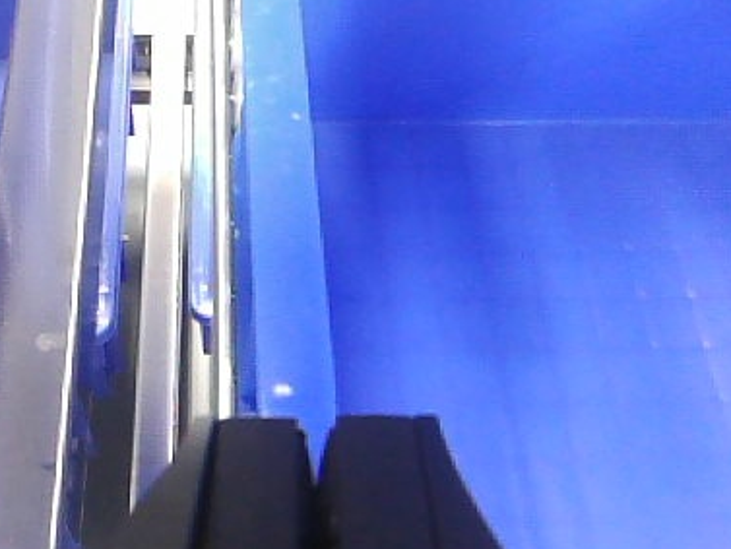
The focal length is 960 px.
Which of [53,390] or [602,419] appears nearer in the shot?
[53,390]

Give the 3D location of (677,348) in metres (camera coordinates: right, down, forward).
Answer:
(0.125, 0.029, 0.400)

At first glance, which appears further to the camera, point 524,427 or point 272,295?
point 524,427

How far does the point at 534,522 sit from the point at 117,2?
10.78 inches

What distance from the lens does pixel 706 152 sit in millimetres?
461

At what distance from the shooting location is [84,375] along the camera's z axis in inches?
12.68

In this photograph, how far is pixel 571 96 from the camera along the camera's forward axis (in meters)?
0.446

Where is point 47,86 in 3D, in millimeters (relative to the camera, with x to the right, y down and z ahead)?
(-126, -74, 368)

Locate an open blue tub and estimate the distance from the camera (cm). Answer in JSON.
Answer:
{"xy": [613, 326], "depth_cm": 40.1}

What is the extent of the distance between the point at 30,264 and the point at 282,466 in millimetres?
246

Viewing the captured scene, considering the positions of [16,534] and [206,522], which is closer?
[206,522]

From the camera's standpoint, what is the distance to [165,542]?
0.090 m

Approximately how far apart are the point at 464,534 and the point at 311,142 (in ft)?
0.496

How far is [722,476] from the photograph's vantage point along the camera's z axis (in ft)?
1.214

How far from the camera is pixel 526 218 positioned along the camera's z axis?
422mm

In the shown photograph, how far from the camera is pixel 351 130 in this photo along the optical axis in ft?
1.452

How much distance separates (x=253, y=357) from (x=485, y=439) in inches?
7.32

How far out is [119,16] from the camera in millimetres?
415
